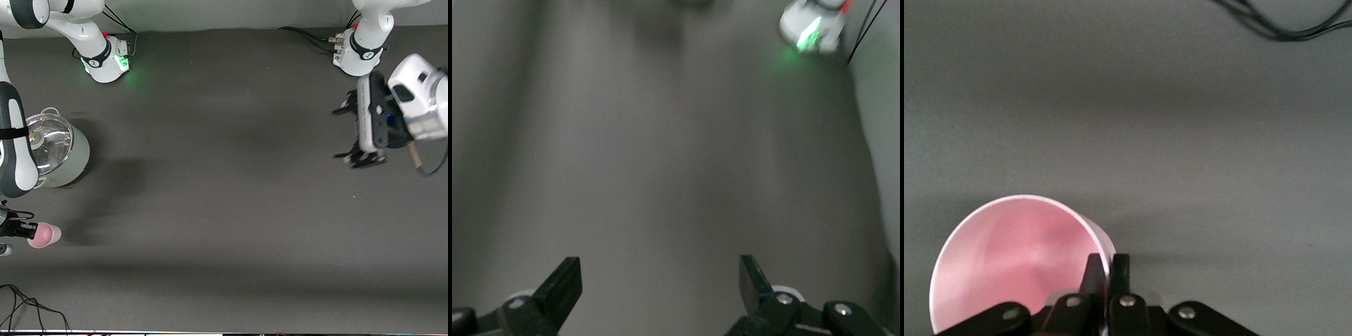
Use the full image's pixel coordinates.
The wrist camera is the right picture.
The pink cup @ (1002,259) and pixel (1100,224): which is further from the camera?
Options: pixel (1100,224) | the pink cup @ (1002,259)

pixel (1100,224)

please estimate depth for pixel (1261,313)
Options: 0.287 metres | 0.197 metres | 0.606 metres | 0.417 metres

0.287 metres

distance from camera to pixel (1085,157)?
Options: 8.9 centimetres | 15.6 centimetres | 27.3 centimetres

27.3 centimetres

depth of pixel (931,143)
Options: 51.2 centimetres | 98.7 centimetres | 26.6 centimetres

26.6 centimetres

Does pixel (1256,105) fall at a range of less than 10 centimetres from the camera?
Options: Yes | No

No

